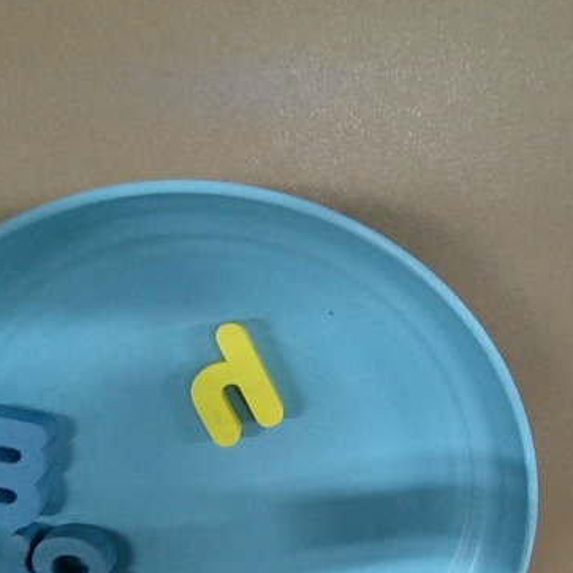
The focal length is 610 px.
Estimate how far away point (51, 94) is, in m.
0.163
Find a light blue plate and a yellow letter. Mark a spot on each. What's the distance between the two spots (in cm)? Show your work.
Light blue plate: at (377, 469), depth: about 19.9 cm
Yellow letter: at (236, 383), depth: about 18.1 cm
Difference across the image: about 5.1 cm
Depth difference = 19.9 - 18.1 = 1.8 cm
Straight-line distance = sqrt(difference across the image^2 + depth difference^2) = sqrt(5.1^2 + 1.8^2) = 5.4 cm
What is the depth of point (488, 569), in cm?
19.8
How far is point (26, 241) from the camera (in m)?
0.154
